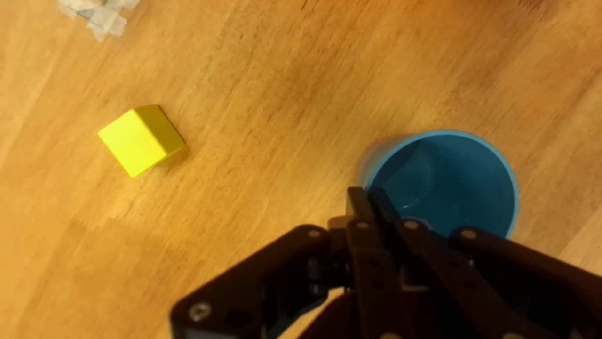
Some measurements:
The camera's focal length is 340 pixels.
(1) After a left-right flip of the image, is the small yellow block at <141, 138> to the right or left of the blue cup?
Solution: right
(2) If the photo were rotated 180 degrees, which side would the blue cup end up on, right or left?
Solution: left
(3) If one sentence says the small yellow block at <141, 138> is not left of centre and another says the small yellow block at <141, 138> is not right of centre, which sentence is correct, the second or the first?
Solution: the second
